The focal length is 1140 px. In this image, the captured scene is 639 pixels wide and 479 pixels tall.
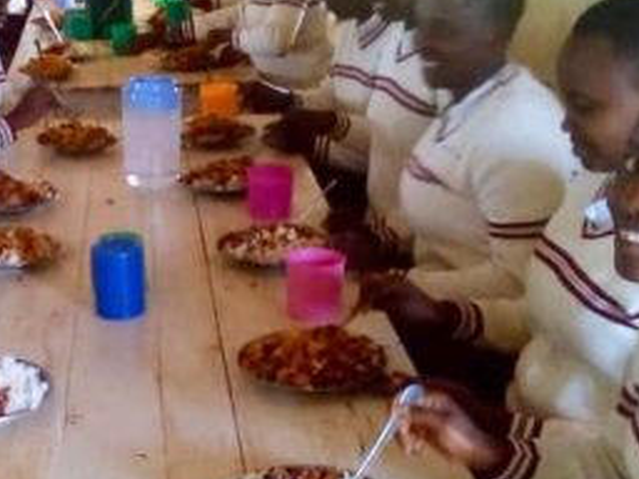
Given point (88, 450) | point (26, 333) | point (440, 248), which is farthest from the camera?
point (440, 248)

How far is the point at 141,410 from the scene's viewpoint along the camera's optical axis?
5.10 feet

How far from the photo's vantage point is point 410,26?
9.49 feet

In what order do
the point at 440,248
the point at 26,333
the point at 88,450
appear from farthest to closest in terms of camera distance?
1. the point at 440,248
2. the point at 26,333
3. the point at 88,450

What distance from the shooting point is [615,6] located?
6.23 ft

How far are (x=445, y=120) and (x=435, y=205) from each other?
0.55ft

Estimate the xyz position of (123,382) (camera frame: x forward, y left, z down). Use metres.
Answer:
(1.63, 0.28, 0.21)

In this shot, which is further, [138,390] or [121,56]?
[121,56]

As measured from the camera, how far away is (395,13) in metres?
2.94

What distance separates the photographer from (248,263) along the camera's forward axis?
2097mm

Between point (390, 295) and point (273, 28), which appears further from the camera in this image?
point (273, 28)

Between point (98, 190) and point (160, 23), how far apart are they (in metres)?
1.89

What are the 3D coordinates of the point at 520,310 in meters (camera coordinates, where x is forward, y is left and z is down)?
(2.03, -0.34, 0.12)

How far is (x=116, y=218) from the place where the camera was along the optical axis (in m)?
2.38

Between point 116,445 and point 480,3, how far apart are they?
4.00ft

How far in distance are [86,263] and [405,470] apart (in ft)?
2.92

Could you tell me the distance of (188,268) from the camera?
6.90ft

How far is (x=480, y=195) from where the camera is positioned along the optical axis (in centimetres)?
220

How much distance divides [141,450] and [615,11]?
3.36ft

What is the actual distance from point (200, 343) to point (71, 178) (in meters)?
1.00

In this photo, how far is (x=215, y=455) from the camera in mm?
1454

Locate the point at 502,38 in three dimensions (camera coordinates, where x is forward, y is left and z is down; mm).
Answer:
(2329, -353, -392)

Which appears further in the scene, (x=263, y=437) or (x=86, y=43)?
(x=86, y=43)
